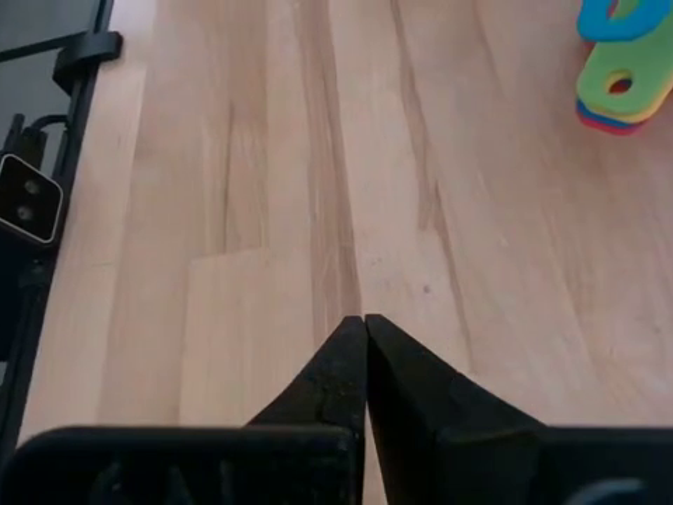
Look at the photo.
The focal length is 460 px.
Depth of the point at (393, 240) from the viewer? 235 mm
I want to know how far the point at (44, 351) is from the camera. 245 mm
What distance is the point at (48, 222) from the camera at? 265 mm
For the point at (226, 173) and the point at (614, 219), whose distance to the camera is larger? the point at (226, 173)
